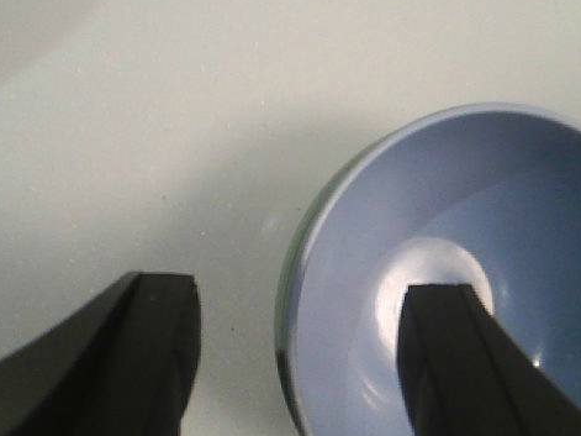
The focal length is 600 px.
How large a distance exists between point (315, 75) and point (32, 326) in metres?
0.14

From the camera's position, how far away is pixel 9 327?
22.8 centimetres

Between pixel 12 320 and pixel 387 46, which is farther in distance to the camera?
pixel 387 46

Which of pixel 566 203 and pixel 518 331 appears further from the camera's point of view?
pixel 518 331

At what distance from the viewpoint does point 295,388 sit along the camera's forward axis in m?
0.17

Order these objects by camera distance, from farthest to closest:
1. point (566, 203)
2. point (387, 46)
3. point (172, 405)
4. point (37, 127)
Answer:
1. point (387, 46)
2. point (37, 127)
3. point (566, 203)
4. point (172, 405)

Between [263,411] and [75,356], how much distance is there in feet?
0.55

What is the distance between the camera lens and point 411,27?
0.25m

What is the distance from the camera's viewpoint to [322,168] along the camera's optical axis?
245 millimetres

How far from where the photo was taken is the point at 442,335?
0.317 feet

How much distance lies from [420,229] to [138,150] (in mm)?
113

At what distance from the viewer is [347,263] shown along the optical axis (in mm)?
221

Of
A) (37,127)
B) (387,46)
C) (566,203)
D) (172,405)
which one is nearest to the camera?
(172,405)

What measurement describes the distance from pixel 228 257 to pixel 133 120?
6.5 cm

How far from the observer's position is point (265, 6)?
0.24 m

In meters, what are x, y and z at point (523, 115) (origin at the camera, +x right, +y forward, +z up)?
(0.073, 0.186, 0.032)

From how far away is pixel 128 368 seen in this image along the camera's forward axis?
0.09 meters

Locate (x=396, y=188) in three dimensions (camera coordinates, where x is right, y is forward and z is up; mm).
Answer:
(38, 216, 11)

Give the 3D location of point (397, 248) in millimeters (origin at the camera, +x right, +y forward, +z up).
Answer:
(41, 232, -12)

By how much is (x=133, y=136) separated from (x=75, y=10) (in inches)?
2.10

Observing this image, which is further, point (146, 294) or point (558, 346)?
point (558, 346)

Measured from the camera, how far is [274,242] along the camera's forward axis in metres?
0.24

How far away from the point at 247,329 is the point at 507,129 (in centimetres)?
12.2
